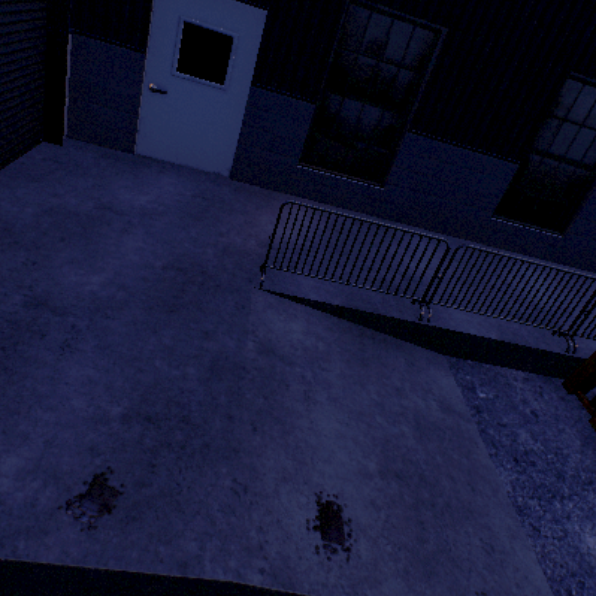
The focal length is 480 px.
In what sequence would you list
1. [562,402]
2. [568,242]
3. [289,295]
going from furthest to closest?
[568,242] → [562,402] → [289,295]

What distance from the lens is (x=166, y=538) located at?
2.85m

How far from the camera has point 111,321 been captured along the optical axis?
416cm

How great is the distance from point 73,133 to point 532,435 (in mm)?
7337

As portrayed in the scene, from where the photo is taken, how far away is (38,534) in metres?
2.68

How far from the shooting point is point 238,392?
3919mm

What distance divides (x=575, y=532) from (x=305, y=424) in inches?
101

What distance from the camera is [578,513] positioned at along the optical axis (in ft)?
14.6

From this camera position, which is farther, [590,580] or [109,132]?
[109,132]

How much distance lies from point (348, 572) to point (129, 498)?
1434 mm

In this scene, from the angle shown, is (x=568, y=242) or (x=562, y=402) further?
(x=568, y=242)

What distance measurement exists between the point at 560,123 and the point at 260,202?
4.99 m

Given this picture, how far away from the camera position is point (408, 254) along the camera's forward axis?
7171mm

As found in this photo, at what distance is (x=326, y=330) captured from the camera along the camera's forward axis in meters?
5.19

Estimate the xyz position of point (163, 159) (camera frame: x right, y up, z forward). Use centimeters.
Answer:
(-213, 223, 747)

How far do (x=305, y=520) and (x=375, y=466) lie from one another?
34.9 inches

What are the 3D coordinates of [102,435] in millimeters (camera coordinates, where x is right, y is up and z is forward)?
(-1298, -898, 3260)

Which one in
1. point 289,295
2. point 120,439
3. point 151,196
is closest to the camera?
point 120,439

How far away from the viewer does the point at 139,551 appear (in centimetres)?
275

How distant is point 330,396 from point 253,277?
1727 millimetres

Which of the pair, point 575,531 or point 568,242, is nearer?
point 575,531

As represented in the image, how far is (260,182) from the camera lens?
7670 mm

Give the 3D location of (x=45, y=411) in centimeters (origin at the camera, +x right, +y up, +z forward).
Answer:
(-169, -75, 328)
